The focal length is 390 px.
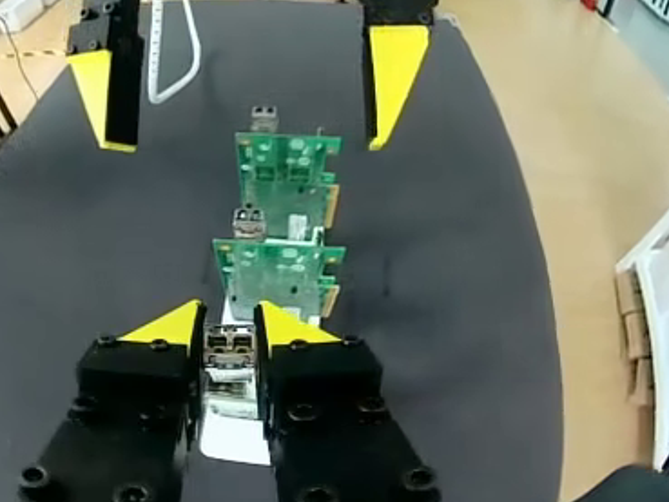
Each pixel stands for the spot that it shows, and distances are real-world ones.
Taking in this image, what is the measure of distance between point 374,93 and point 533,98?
2.06 meters

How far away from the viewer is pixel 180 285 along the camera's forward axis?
319 mm

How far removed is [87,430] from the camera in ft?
0.22

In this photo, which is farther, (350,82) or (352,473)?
(350,82)

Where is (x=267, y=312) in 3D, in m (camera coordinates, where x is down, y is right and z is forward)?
(0.020, -0.021, 0.123)

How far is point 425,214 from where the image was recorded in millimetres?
382

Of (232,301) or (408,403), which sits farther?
(408,403)

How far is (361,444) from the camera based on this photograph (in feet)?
0.26

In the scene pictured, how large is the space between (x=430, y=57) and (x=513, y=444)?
0.52m

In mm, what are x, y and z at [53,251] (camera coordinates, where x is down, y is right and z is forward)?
(13, -278, 313)

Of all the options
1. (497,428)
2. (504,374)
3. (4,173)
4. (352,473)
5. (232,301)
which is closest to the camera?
(352,473)

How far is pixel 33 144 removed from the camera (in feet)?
1.24

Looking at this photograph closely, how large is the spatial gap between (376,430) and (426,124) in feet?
1.40

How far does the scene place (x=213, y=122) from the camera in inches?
16.60

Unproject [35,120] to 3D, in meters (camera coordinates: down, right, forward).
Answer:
(-0.171, -0.422, 0.400)

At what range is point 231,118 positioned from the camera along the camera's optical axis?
42.6 centimetres

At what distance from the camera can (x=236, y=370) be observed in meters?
0.13

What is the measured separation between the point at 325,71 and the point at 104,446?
0.51 m

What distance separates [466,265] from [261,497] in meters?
0.27

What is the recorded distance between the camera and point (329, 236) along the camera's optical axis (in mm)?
360

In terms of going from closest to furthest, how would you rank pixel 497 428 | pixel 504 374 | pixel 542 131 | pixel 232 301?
pixel 232 301 < pixel 497 428 < pixel 504 374 < pixel 542 131

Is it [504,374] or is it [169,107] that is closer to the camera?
[504,374]

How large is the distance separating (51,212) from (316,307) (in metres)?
0.31
